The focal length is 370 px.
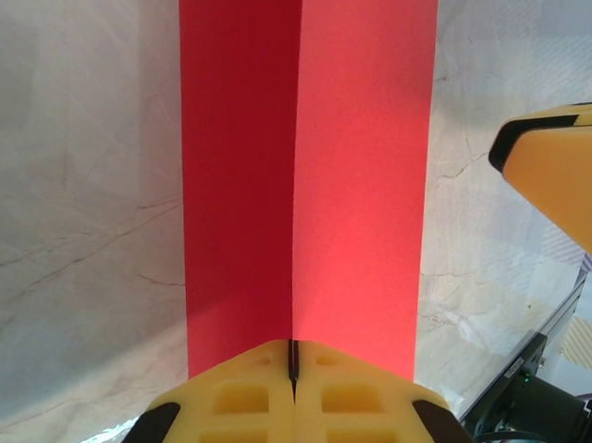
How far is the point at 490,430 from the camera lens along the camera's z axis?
387 mm

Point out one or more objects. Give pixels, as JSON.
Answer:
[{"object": "creased red sheet", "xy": [363, 183]}]

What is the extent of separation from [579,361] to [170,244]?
77.2cm

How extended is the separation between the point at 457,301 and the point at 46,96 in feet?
0.794

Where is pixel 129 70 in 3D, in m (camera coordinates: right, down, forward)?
(-0.035, -0.031, 0.075)

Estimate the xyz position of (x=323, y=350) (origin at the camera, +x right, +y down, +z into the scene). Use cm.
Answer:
(0.6, 2.9, 8.2)

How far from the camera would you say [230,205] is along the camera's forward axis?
91 millimetres

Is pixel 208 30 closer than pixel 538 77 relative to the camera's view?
Yes

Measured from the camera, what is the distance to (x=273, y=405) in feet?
0.201

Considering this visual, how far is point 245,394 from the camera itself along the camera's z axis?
7.0 cm

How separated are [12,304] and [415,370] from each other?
0.217m

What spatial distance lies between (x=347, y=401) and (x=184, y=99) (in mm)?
73

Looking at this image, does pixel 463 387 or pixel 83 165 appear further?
pixel 463 387

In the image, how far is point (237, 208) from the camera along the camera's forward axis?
0.091 metres

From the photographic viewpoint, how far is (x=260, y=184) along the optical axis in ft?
0.292

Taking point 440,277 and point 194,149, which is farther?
point 440,277

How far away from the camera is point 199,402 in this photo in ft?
0.206

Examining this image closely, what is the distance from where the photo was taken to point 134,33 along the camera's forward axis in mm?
74
